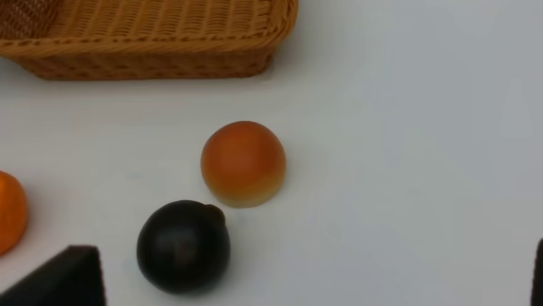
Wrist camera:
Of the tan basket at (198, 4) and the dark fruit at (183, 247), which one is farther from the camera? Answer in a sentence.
As for the dark fruit at (183, 247) and the tan basket at (198, 4), the farther away is the tan basket.
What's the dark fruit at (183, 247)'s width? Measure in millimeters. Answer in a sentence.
Width-wise, the dark fruit at (183, 247) comes in at 61 millimeters.
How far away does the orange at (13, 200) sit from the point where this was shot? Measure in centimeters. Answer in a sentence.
The camera sees the orange at (13, 200) at a depth of 42.0 centimeters.
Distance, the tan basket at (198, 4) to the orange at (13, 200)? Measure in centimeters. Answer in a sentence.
The distance from the tan basket at (198, 4) to the orange at (13, 200) is 31.1 centimeters.
